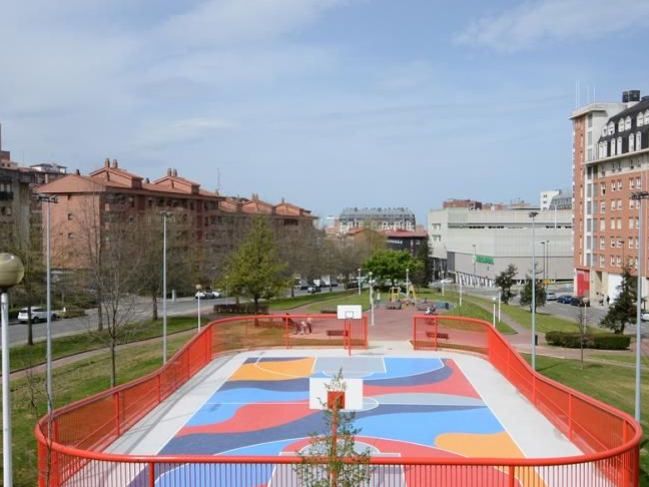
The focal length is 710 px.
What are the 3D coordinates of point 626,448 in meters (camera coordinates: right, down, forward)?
(5.23, 3.55, 12.17)

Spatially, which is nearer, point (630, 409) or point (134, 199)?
point (630, 409)

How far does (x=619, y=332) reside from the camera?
44.0m

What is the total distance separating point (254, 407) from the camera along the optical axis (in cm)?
2346

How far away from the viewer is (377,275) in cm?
7707

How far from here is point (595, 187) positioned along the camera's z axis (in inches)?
3094

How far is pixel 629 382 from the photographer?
1130 inches

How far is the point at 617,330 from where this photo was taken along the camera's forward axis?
144 feet

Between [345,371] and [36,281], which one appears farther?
[36,281]

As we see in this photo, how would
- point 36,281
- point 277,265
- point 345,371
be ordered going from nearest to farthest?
1. point 345,371
2. point 36,281
3. point 277,265

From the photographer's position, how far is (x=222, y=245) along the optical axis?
78820 millimetres

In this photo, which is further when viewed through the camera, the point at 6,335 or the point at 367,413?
the point at 367,413

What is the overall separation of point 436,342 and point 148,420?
17.7m

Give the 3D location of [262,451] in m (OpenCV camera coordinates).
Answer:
(-1.60, 5.40, 18.44)

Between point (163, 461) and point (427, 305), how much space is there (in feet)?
164

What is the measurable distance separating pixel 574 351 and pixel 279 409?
21.4 m

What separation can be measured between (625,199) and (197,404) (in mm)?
60265

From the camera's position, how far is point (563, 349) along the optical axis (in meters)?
39.0

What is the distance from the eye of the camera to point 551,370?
31.3 metres

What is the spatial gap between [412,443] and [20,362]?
21.5 meters

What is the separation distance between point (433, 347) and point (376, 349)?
289 cm

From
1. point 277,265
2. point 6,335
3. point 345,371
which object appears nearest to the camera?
point 6,335

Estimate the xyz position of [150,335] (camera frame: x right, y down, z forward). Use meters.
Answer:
(-10.68, 5.65, 43.88)
